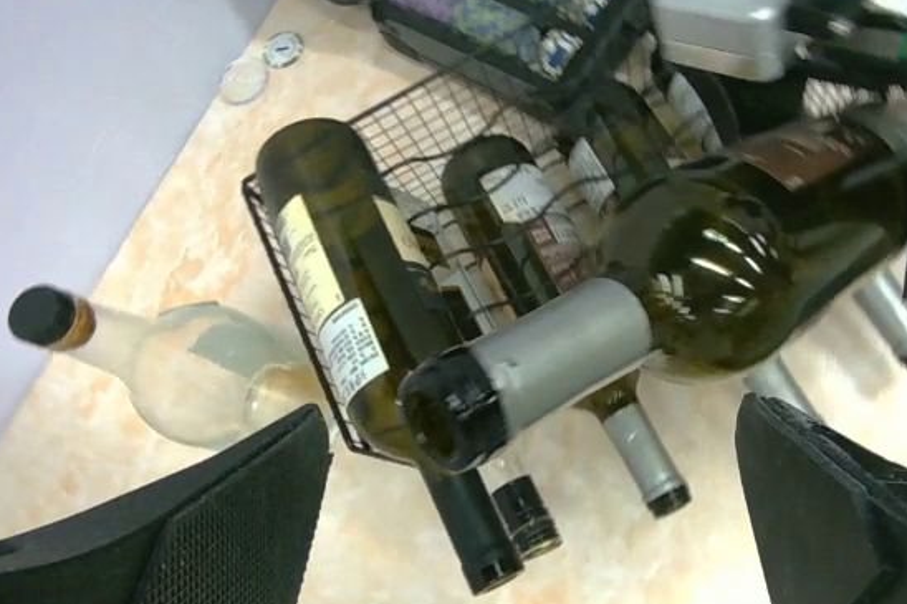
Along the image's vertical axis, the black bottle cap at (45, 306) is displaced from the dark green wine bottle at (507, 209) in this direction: down.
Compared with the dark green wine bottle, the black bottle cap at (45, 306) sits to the left in the photo.
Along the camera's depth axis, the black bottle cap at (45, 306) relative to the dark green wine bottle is closer.
